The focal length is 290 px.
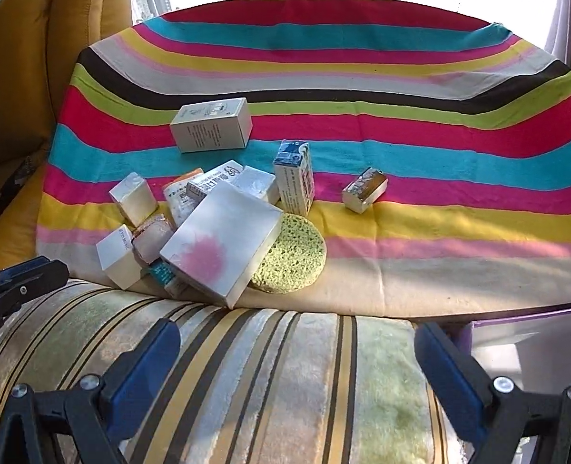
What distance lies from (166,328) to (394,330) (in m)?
0.171

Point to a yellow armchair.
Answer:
(23,84)

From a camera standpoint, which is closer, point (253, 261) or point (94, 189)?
point (253, 261)

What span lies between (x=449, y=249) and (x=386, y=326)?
0.114 m

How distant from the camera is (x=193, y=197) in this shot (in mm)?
273

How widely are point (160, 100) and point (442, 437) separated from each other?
0.603 meters

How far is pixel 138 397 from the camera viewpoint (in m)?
0.074

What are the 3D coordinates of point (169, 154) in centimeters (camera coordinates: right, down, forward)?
(-16.7, -11.1, 38.8)

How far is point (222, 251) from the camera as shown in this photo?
220mm

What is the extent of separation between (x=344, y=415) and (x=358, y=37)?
2.145ft

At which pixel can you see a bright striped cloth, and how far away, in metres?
(437, 208), 0.290 metres

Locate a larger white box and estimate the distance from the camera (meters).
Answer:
(211,124), 0.341 meters

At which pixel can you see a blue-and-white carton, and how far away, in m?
(294, 177), 0.251 m

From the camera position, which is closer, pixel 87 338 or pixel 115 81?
pixel 87 338

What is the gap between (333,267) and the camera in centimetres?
26.2

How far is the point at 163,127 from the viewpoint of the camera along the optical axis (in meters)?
0.435

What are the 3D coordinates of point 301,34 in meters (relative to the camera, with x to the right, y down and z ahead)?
(0.030, -0.426, 0.529)

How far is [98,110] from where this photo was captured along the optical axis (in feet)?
1.310

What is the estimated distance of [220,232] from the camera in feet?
0.746

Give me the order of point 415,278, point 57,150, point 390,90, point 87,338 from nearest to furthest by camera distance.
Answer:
1. point 87,338
2. point 415,278
3. point 57,150
4. point 390,90

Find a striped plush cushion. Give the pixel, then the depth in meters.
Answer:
(275, 408), 0.132 meters

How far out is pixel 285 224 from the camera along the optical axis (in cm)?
27.6

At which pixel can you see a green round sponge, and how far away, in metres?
(294, 253), 0.259 metres
